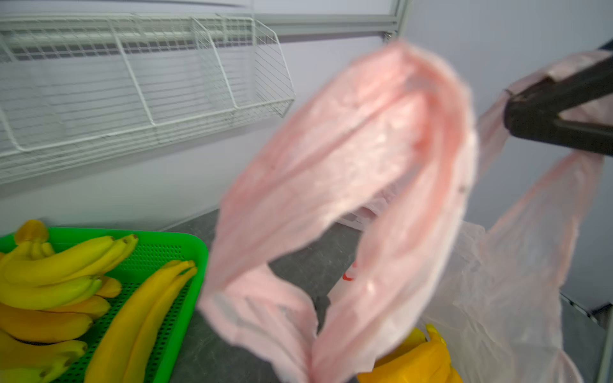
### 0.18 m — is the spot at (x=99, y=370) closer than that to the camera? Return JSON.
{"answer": false}

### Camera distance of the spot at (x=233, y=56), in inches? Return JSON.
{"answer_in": 17}

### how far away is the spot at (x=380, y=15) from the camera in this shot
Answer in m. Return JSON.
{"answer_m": 0.57}

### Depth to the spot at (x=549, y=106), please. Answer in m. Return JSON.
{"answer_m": 0.08}

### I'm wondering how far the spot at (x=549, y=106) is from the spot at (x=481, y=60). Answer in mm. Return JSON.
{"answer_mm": 619}

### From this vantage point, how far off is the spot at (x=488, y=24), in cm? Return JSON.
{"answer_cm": 49}

